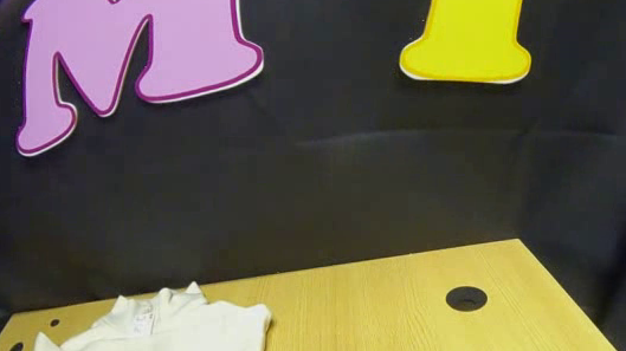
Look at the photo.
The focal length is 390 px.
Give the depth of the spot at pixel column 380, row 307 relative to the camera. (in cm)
45.6 cm
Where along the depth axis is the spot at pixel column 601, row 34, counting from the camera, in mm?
394 mm
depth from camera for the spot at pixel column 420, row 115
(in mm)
464 mm
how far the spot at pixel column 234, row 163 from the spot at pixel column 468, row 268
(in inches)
14.4 in
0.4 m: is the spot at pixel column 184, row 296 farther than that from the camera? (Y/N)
Y
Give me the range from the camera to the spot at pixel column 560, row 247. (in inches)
20.3 in
